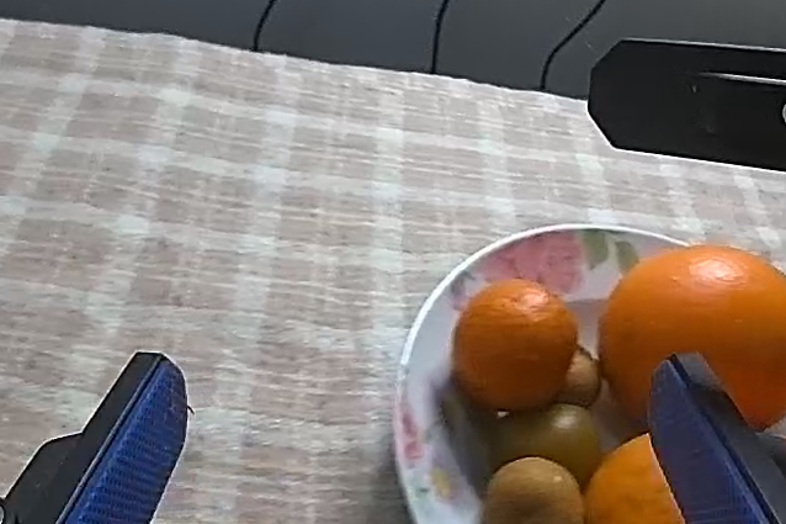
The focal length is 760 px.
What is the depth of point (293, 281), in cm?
27.0
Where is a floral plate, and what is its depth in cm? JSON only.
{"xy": [434, 507], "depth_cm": 18.3}
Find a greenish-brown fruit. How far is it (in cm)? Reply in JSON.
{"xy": [548, 435], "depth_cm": 20.8}
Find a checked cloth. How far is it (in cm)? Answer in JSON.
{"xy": [136, 207], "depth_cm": 27.6}
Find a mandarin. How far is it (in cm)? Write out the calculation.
Position in the image: (515, 340)
Endpoints: (510, 412), (521, 278)
Apparent size = sqrt((521 - 510)**2 + (412 - 278)**2) = 134 px
Physical size ~ 3.9 cm
Distance from the camera = focal length * physical size / apparent size = 760 * 3.9 / 134 = 22.1 cm
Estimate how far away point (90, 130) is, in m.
0.300
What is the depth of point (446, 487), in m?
0.194
